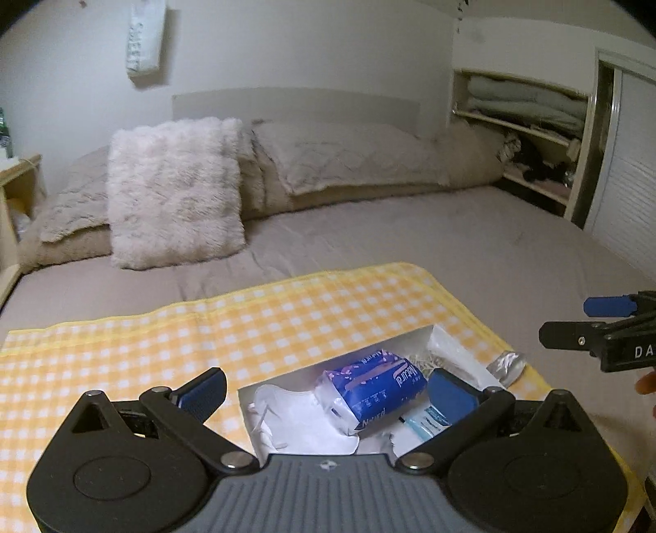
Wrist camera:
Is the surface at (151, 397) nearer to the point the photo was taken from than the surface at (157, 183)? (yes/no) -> yes
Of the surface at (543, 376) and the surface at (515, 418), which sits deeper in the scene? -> surface at (543, 376)
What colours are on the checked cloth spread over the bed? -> Yellow and white
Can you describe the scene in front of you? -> You are facing a bed with beige bedding, several pillows and a fluffy cushion against the headboard. A checked cloth lies on the bed with an open box of small items on it, including a blue packet. Shelves with folded fabric stand in the back right corner, and part of another gripper shows at the right edge.
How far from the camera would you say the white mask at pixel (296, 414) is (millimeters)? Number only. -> 359
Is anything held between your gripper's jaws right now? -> No, the jaws are open with nothing gripped between them, though they are over or near an open box of items.
